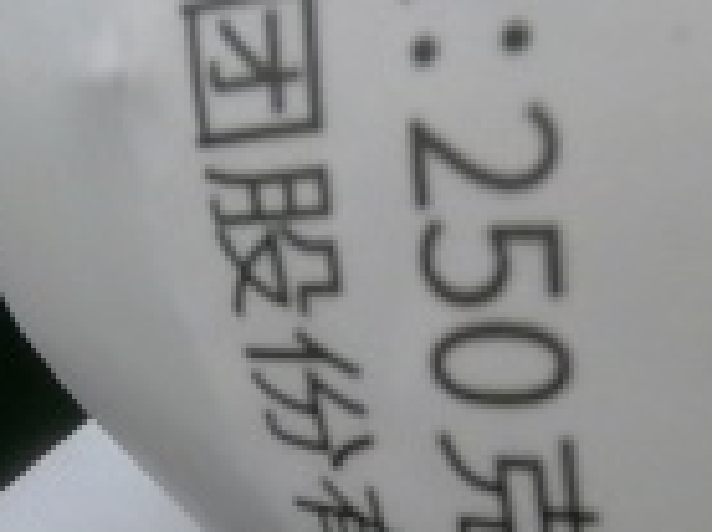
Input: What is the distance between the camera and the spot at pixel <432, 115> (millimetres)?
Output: About 50 mm.
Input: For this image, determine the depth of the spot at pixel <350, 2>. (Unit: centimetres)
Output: About 5.2 cm.
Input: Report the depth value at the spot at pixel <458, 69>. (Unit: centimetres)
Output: About 5.0 cm.
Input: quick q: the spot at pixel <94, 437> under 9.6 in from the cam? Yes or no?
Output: No.
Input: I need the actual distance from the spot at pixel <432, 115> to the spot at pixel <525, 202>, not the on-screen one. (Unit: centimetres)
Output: About 0.6 cm.
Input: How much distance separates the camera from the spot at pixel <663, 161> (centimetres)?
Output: About 4.6 cm.
